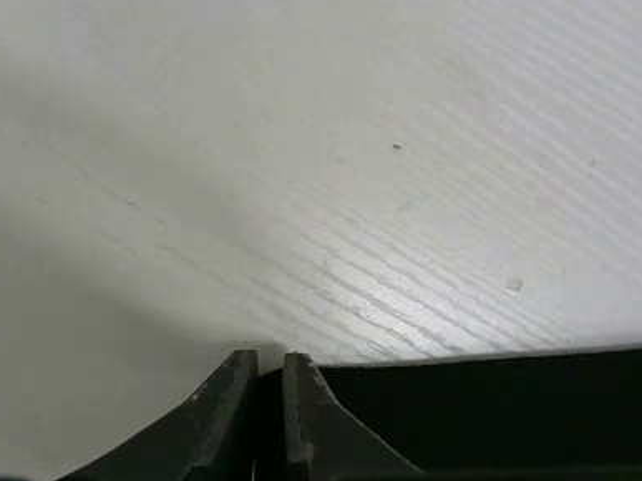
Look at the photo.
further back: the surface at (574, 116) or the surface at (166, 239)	the surface at (574, 116)
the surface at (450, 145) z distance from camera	16.7 cm
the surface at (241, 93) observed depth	15.3 cm
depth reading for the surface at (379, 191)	16.2 cm
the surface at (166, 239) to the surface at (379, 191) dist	5.3 cm
